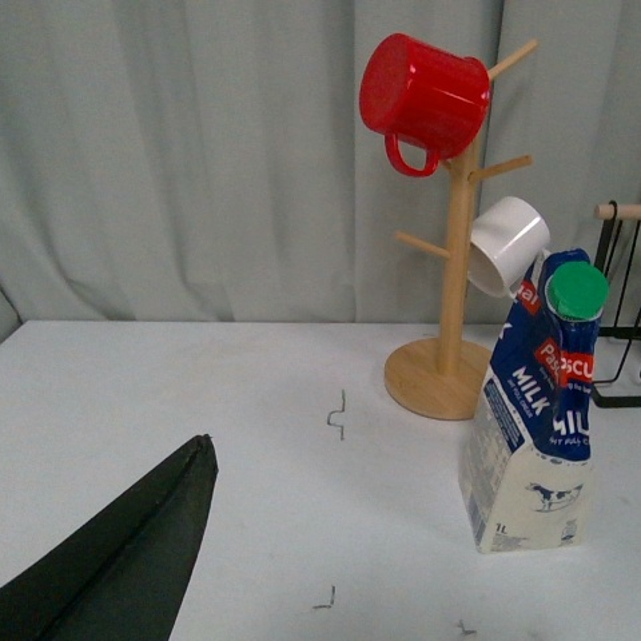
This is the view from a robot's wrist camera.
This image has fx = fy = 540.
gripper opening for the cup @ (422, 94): 9.0cm
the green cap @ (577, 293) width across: 3.1cm
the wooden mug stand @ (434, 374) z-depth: 53.1cm
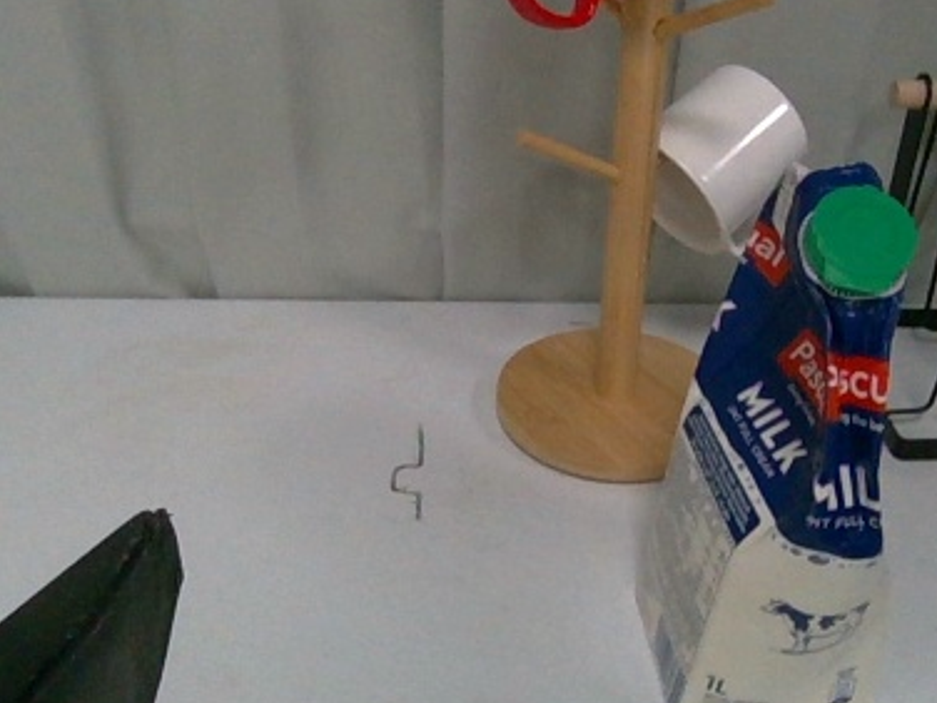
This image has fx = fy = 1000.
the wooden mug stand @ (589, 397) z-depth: 53.1cm
